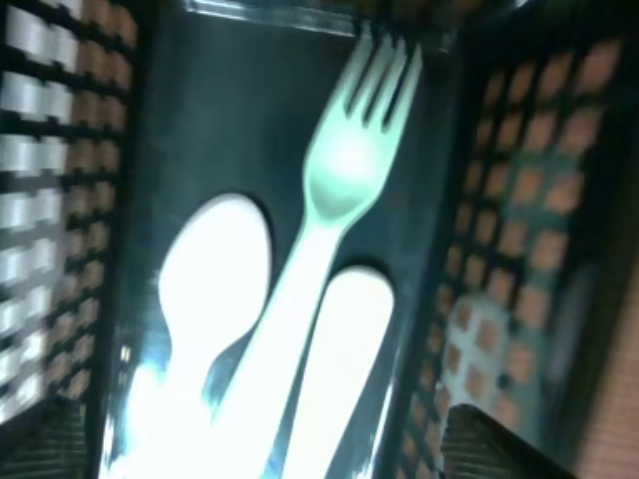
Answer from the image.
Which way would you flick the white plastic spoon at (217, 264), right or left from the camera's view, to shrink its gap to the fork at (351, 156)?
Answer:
right
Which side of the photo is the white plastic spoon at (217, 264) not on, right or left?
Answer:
right
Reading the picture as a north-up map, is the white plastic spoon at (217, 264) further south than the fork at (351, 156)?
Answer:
yes
